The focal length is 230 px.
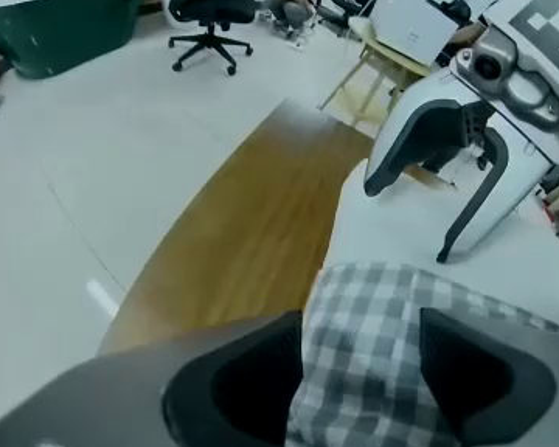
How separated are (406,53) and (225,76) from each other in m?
1.264

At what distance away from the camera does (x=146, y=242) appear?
3.219 ft

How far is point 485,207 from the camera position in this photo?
99 millimetres

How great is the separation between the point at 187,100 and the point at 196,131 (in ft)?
0.962

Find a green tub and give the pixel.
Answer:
[53,20]

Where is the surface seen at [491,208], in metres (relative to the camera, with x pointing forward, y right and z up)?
(0.097, 0.117, 0.006)

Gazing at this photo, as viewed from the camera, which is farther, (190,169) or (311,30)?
(311,30)

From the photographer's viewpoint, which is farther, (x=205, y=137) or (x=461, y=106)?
(x=205, y=137)

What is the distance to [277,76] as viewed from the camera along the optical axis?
172.9 cm

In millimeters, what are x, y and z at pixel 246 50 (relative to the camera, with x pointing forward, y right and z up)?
(1825, -385, 1481)

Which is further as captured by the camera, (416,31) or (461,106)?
(416,31)

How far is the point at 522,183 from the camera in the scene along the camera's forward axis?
0.084 metres

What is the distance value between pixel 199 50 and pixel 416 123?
6.537 ft

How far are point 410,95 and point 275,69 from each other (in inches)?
80.55

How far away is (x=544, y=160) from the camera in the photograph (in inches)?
2.92

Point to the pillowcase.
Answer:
(371, 331)

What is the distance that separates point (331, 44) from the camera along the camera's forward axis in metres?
2.397

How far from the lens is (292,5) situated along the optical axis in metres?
1.951

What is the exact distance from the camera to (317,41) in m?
2.337
